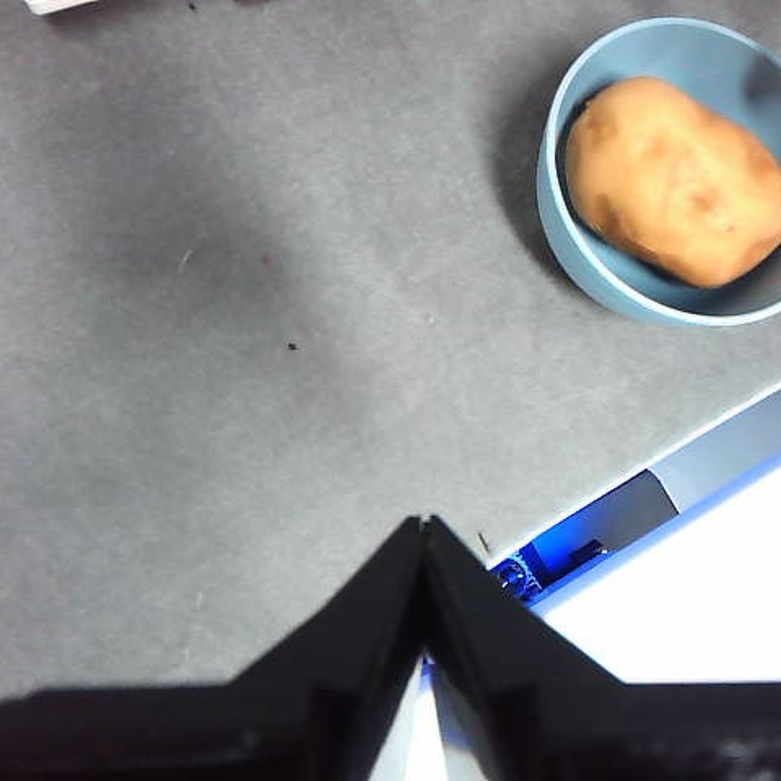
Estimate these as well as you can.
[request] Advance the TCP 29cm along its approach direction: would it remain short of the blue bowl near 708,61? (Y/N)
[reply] N.
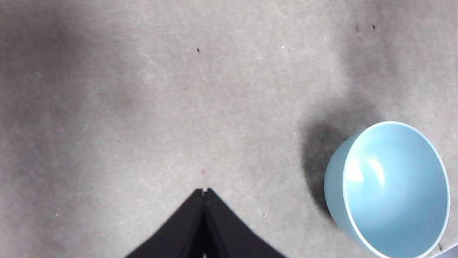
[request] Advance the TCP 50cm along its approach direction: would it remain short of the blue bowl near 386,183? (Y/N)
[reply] N.
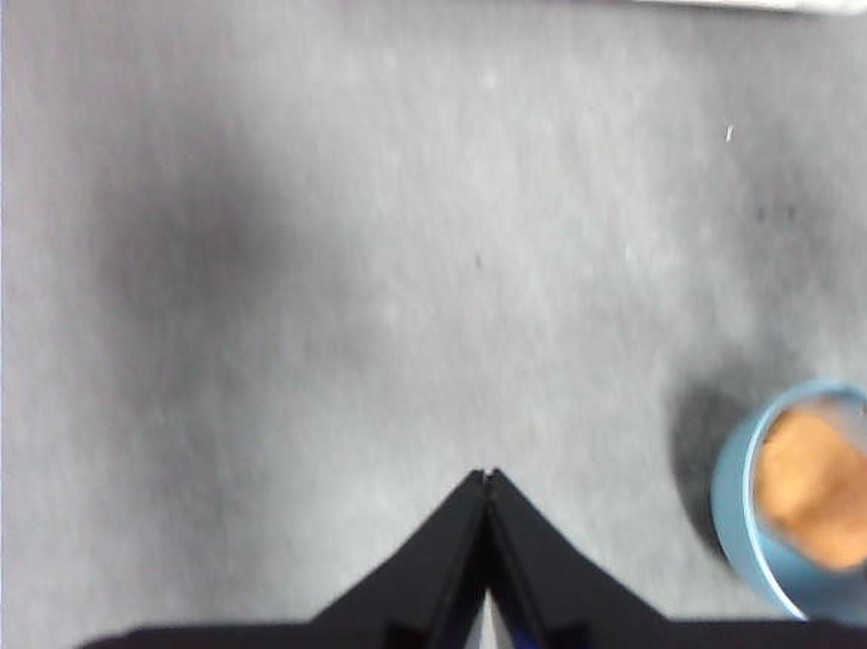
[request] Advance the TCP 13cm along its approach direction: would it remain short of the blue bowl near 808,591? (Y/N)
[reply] Y.
